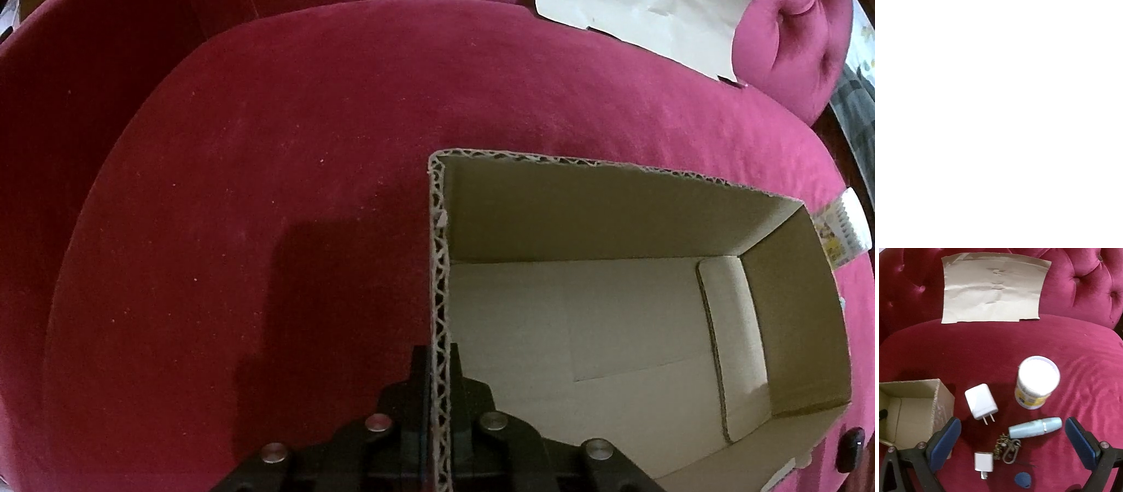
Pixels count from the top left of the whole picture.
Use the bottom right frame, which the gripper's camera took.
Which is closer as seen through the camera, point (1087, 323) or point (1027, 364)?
point (1027, 364)

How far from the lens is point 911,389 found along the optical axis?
0.628ft

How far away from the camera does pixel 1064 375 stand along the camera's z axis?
0.792ft

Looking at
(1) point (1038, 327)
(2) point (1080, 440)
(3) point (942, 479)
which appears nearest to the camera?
(2) point (1080, 440)

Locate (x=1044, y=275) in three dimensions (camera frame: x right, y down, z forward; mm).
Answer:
(116, -282, 281)

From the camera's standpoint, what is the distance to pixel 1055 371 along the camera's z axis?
0.524 ft

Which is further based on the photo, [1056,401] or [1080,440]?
[1056,401]

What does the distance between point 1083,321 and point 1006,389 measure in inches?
14.87

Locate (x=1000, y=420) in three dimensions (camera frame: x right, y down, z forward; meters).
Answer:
(-0.001, 0.085, 0.202)

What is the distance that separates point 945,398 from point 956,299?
1.023 ft

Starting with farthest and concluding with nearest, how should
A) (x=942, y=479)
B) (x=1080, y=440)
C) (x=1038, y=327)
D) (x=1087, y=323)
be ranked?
(x=1087, y=323)
(x=1038, y=327)
(x=942, y=479)
(x=1080, y=440)

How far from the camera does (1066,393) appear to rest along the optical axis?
0.22m

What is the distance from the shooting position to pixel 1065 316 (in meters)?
0.37

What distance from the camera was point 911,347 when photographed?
1.039 feet

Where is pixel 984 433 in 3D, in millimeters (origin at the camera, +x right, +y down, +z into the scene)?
(-30, 105, 191)

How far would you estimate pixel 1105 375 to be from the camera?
23.7cm

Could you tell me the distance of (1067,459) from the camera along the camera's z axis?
0.15 m

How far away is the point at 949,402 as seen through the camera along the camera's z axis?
7.71 inches

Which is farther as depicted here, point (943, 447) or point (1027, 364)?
point (1027, 364)

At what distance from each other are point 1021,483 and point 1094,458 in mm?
156

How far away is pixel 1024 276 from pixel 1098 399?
0.38m

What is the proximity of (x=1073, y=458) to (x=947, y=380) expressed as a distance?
0.943 ft

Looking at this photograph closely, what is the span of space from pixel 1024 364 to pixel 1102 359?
259mm
